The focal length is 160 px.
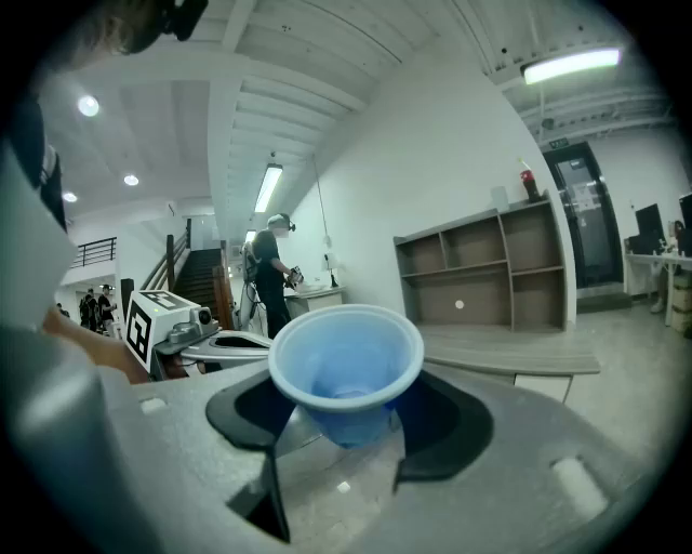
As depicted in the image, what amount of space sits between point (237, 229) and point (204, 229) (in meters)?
1.074

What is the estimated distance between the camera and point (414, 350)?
80mm

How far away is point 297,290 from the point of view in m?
1.645

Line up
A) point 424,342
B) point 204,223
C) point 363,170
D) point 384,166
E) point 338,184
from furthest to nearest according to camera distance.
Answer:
point 204,223 → point 338,184 → point 363,170 → point 384,166 → point 424,342

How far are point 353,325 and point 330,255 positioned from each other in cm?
162.4

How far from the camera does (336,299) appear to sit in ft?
4.600

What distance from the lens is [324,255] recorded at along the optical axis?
1.681 metres

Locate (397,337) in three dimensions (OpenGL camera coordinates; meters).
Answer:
(0.032, -0.038, -0.097)

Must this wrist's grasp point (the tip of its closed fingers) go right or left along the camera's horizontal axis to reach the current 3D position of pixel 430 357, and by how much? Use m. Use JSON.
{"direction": "right", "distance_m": 0.364}

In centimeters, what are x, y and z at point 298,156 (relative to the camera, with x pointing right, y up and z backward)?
(-69.7, 174.0, -198.3)

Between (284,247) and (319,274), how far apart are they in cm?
154.3

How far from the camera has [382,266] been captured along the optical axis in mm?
1345

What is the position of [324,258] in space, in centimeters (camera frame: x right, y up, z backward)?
(-23.4, 19.8, -167.6)

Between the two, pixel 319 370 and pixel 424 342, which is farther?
pixel 424 342

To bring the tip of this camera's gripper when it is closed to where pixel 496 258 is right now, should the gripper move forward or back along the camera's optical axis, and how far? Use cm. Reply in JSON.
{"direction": "forward", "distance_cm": 57.6}

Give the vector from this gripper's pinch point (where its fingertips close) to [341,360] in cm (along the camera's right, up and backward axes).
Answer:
(0.2, -0.9, -0.6)

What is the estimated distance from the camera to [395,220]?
1185 millimetres

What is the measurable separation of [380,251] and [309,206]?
143.5 cm

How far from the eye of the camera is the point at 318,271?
2180mm

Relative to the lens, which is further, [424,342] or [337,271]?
[337,271]

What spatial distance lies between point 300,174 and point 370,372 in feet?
9.698

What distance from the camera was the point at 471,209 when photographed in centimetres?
75.0

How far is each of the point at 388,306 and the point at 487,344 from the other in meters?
0.824

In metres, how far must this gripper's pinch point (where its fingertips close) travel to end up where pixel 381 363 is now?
0.032

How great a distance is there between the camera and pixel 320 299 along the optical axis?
1.298 m

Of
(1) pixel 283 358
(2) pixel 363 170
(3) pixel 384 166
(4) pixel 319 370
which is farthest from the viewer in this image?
(2) pixel 363 170
